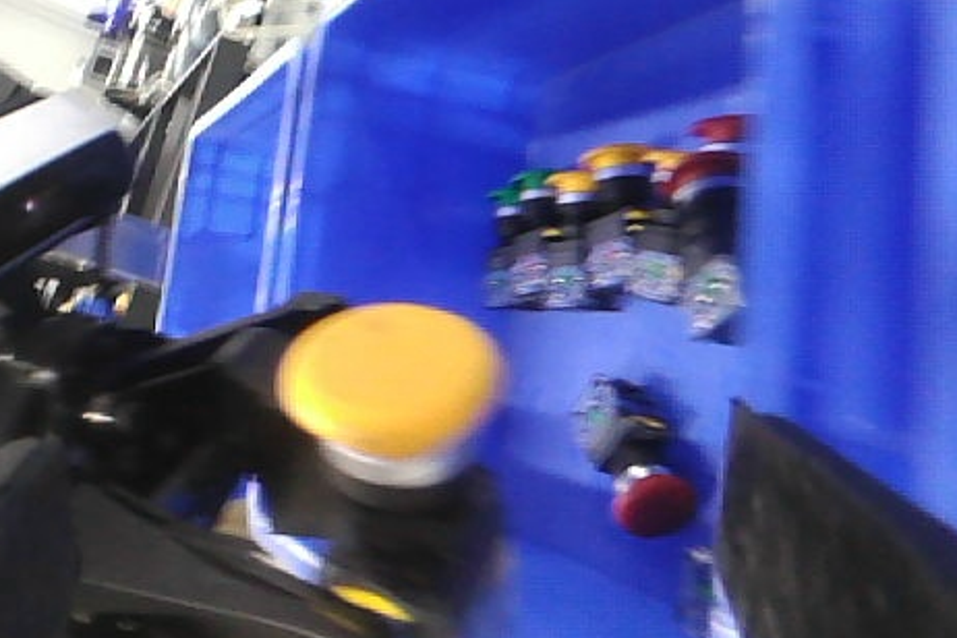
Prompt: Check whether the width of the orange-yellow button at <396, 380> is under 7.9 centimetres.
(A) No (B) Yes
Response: (B) Yes

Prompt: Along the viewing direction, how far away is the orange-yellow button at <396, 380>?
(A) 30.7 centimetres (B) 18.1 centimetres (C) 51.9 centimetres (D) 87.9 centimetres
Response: (B) 18.1 centimetres

